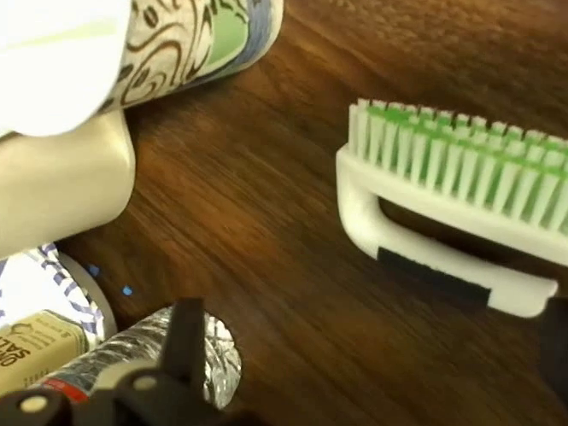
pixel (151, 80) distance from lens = 21.3 centimetres
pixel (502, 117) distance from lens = 24.6 centimetres
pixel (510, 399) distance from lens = 27.1 centimetres
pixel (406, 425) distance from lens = 30.0 centimetres
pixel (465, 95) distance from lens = 25.1 centimetres
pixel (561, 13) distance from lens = 22.8 centimetres
